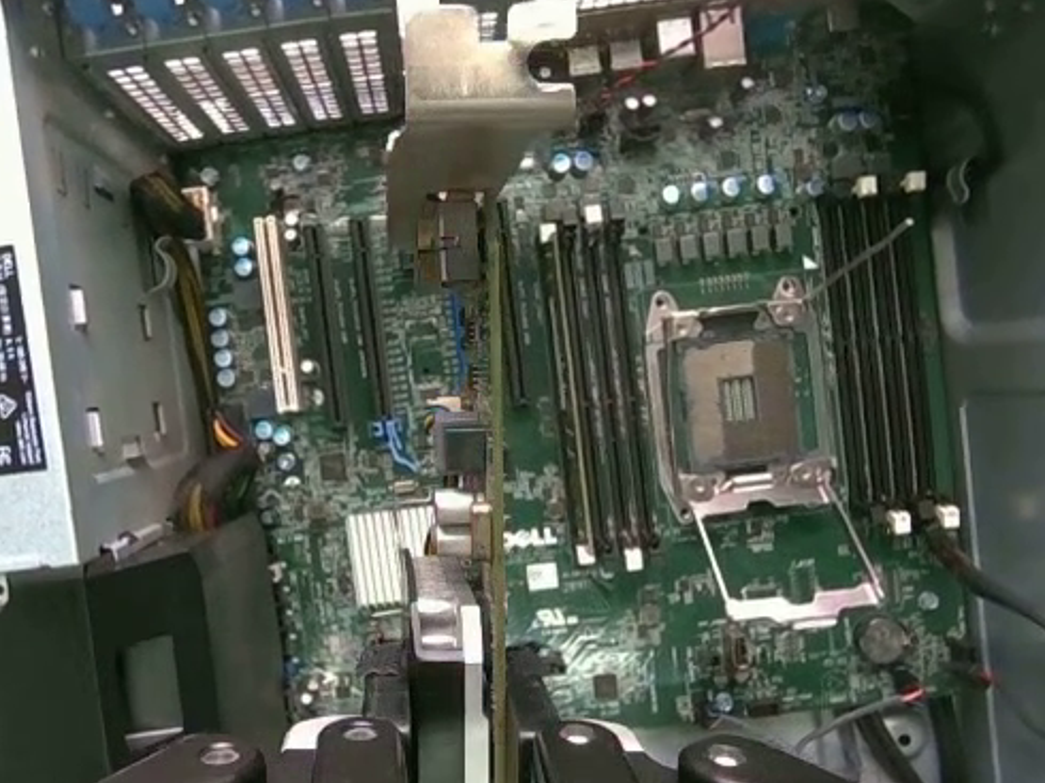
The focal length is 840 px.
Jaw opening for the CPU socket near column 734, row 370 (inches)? Somewhere near 3.1 in.
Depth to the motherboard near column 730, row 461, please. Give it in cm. I'd say 37.6 cm.
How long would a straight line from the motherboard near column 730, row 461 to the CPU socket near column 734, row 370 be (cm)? It comes to 4.1 cm.
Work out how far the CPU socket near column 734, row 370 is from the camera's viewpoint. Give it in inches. It's roughly 14.8 in from the lens.
